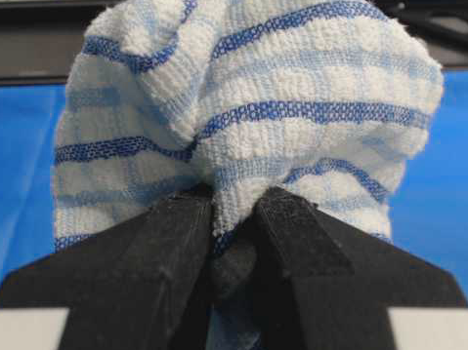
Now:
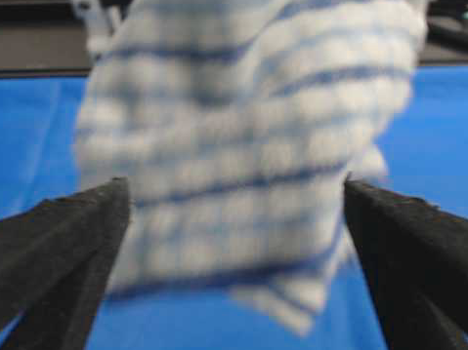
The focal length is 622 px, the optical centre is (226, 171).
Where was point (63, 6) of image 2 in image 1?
[64, 8]
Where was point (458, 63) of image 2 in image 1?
[466, 68]
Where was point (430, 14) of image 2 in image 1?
[435, 15]
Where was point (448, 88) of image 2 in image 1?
[458, 93]
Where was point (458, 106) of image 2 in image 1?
out of view
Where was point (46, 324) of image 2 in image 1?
on the gripper
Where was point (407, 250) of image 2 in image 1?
on the gripper
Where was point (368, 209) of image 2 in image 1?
on the gripper
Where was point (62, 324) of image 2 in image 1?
on the gripper
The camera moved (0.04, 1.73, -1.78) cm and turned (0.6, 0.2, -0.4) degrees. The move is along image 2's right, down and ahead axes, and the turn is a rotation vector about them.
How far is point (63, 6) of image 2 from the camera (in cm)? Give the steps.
Same point in image 1: (64, 8)
Lens distortion: small
With the camera's turn undone = (64, 8) rotated by (-0.6, -0.2, 0.4) degrees = (63, 14)
Disparity in y = 14 - 6 = 8 px, too small to triangulate
Depth by eye ~ 82.9 cm
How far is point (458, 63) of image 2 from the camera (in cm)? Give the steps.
Same point in image 1: (466, 68)
Lens distortion: small
With the camera's turn undone = (466, 68) rotated by (-0.6, -0.2, 0.4) degrees = (464, 76)
Disparity in y = 76 - 63 = 13 px
Pixels from centre = 76 - 171 = -95 px
Depth = (focal length * move down - pixels from centre * move ahead) / disparity = (622 * 1.73 - (-95) * (-1.78)) / 13 = (1076.06 - 169.1) / 13 = 906.96 / 13 = 69.8 cm
